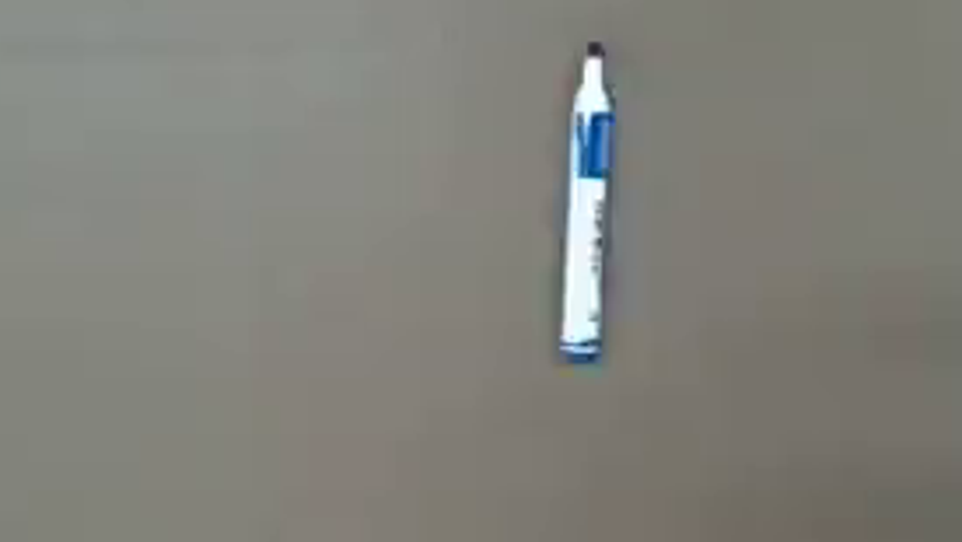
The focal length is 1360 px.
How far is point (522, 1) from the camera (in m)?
0.585
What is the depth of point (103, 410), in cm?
61.9
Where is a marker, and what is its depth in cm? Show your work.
Pixel: (585, 204)
Endpoints: (579, 362), (597, 44)
Span in the image = √((597 − 579)² + (362 − 44)²) = 319 px
Actual span ≈ 13.7 cm
Distance = focal length × actual span ÷ span in the image = 1360 × 13.7 ÷ 319 = 58.4 cm
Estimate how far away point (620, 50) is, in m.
0.585
